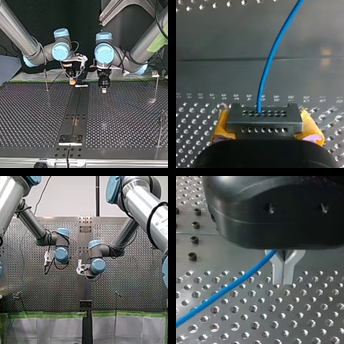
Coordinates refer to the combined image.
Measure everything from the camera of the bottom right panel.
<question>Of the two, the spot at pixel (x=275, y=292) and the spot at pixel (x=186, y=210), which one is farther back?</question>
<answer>The spot at pixel (x=186, y=210)</answer>
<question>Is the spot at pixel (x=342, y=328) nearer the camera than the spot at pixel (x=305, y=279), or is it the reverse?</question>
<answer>The spot at pixel (x=342, y=328)</answer>
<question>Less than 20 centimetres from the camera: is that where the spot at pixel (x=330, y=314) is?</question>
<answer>No</answer>
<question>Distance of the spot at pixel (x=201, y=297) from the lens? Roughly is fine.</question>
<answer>Around 26 centimetres</answer>
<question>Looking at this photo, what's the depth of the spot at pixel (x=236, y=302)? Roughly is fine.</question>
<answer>Around 26 centimetres</answer>
